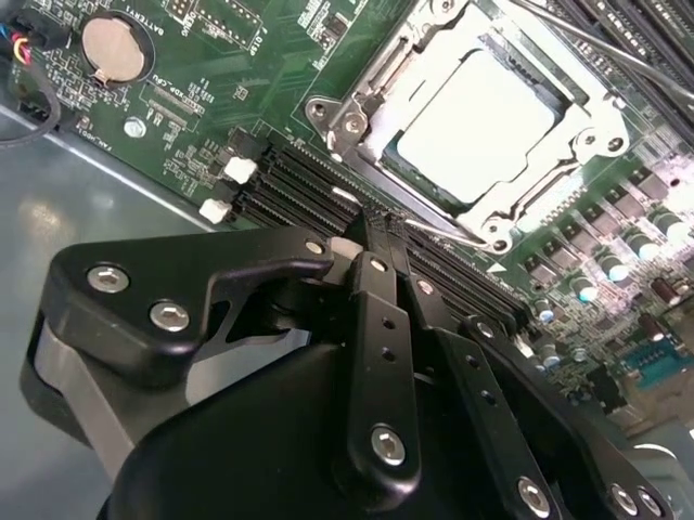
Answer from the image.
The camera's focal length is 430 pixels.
quick check: the thin silvery locking lever at (439, 230) or the coin battery at (114, 49) closer to cam? Answer: coin battery
Tell me the distance between the camera and the cpu cover at (374, 81). Give it in centimetres. No need to be exact. Answer: 14
Which is closest to the camera between the spot at (292, 29) and the spot at (33, 379)? Answer: spot at (33, 379)
Please tell me the depth of the green motherboard at (207, 98) as seen from the camera. Give it in centimetres. No need to be exact. Answer: 15
The coin battery at (114, 49) and the green motherboard at (207, 98): distance in centimetres? No need to be exact. Answer: 3
